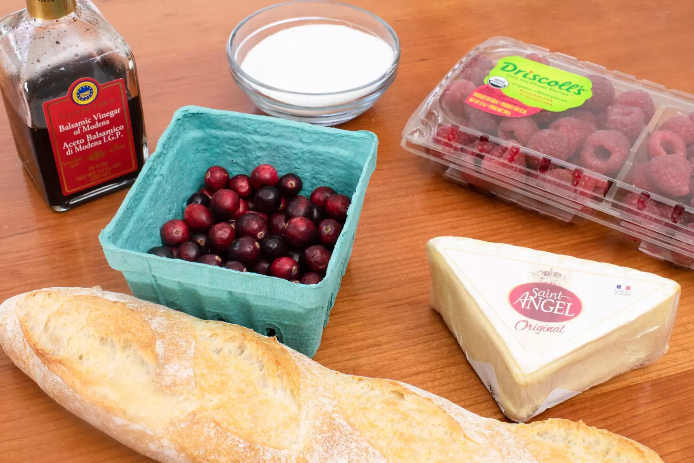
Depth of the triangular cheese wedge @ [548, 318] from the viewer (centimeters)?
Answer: 49.6 cm
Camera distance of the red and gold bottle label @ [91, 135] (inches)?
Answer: 21.9 in
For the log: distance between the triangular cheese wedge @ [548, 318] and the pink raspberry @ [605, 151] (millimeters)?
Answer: 125 mm
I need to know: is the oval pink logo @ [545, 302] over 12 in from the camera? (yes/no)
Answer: yes
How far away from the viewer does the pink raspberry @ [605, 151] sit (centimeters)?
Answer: 57.5 cm
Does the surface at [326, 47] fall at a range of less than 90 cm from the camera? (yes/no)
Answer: yes
